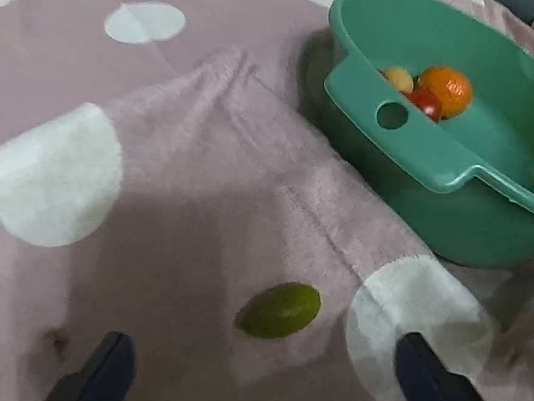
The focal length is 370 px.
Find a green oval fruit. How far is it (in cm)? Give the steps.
Location: (283, 310)
Endpoints: (241, 329), (319, 293)
Apparent span = √((319 - 241)² + (329 - 293)²) = 86 px
Actual span ≈ 3.4 cm
Depth = focal length · actual span / apparent span = 370 · 3.4 / 86 = 14.6 cm
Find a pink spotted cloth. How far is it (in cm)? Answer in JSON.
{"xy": [90, 23], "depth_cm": 24.3}
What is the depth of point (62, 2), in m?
0.255
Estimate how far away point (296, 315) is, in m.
0.145
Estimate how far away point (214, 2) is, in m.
0.288
